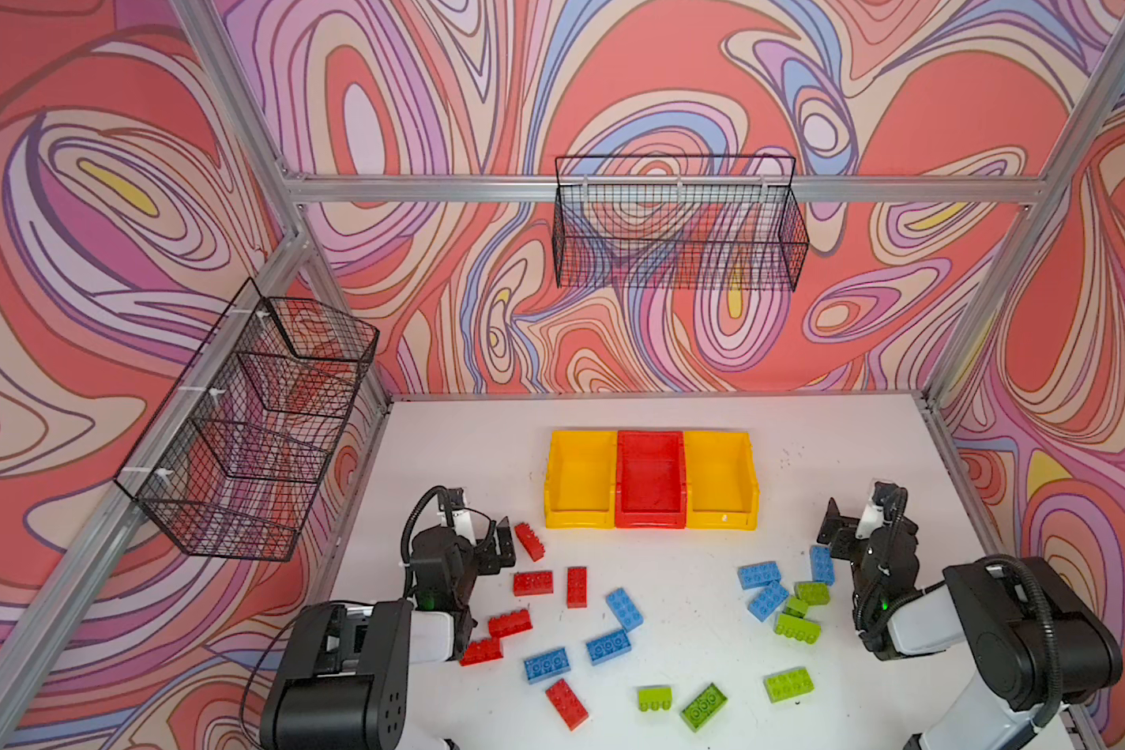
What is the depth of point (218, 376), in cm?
73.3
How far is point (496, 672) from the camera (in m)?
0.862
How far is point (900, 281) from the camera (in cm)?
108.8
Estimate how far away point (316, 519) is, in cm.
103.0
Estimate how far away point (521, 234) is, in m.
1.017
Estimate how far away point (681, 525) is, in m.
0.995
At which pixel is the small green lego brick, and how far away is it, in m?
(809, 592), 0.935 m
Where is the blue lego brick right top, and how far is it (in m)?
(753, 574), 0.951 m
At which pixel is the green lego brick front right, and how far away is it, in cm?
(782, 685), 84.2 cm
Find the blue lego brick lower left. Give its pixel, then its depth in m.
(553, 662), 0.857 m
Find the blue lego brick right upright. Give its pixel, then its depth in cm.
(822, 559), 97.1 cm
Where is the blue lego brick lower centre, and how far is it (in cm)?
(611, 646), 87.2 cm
